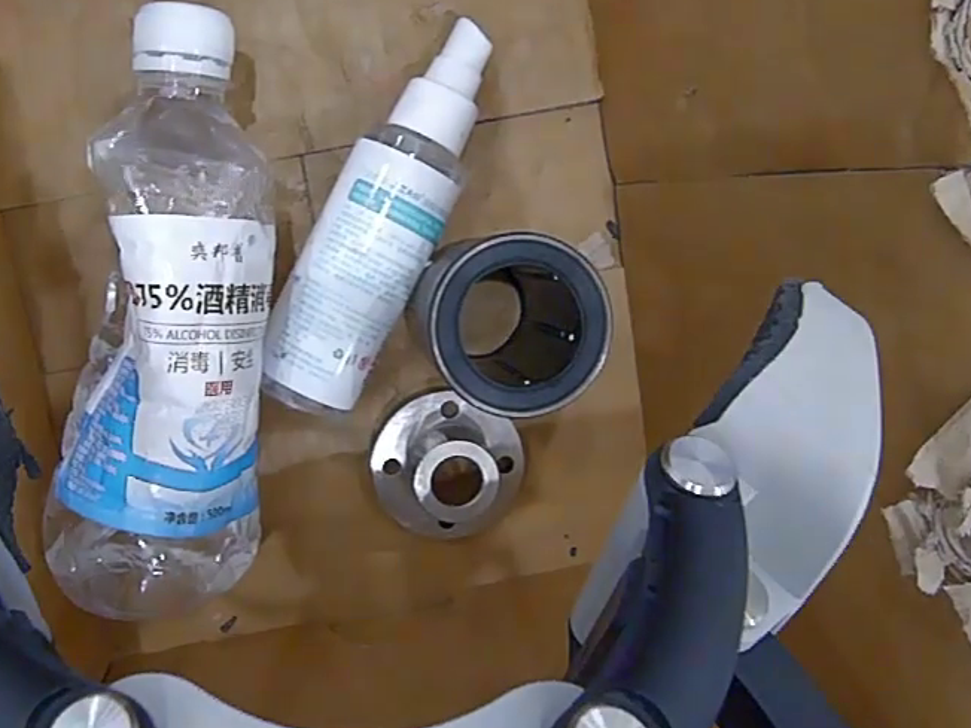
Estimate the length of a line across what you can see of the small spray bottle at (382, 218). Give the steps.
Real span ~ 14.2 cm
Edges: (287, 404), (481, 28)
Span in the image = sqrt((481 - 287)**2 + (404 - 28)**2) = 423 px
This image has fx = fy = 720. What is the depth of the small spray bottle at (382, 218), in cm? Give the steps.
Distance from the camera = focal length * real span / span in the image = 720 * 14.2 / 423 = 24.2 cm
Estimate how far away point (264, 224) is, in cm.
21.9
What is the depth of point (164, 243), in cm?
19.8
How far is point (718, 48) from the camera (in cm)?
19.3
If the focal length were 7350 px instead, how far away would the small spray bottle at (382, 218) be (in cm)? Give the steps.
Distance from the camera = focal length * real span / span in the image = 7350 * 14.2 / 423 = 246.7 cm
